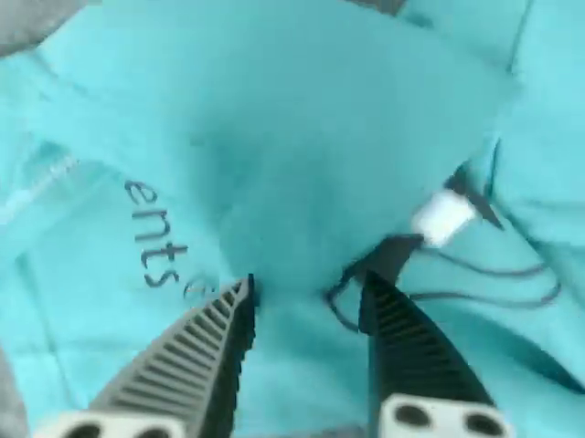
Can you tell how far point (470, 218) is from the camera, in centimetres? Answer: 15.0 centimetres.
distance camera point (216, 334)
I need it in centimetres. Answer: The depth is 10.3 centimetres.
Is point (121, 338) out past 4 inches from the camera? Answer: Yes
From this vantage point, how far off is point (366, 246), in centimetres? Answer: 15.2 centimetres or so.
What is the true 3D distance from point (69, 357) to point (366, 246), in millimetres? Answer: Roughly 129 millimetres.
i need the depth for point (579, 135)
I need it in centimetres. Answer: It's 14.1 centimetres away.
